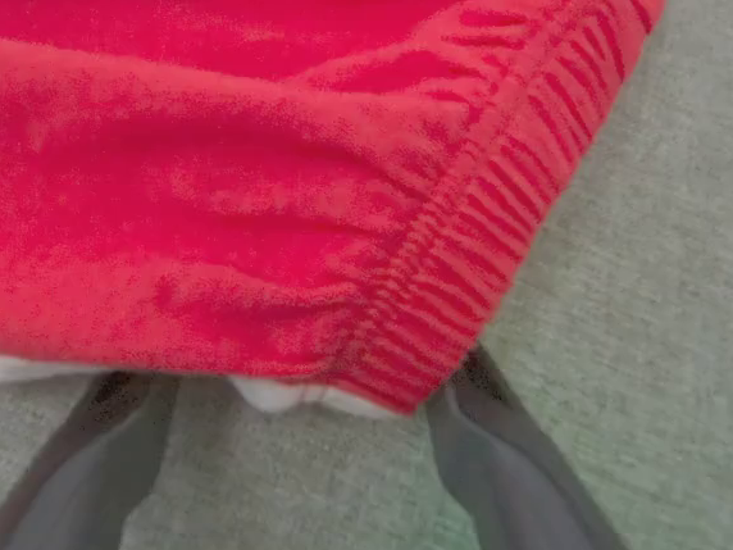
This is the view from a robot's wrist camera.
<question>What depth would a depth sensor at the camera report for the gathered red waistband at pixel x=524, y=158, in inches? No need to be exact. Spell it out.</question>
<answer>Four inches.</answer>
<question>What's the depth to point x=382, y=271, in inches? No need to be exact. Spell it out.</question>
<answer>Three inches.</answer>
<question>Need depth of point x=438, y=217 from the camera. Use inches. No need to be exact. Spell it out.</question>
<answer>Three inches.</answer>
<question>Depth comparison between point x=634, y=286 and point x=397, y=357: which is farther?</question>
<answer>Point x=634, y=286.</answer>
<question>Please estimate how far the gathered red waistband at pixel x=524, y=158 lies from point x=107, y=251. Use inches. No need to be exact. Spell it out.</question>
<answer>Two inches.</answer>
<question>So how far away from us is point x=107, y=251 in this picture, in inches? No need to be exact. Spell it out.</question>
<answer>Three inches.</answer>
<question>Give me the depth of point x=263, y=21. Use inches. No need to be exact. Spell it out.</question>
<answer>Four inches.</answer>
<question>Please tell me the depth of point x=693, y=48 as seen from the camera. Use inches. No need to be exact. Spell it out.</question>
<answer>Six inches.</answer>
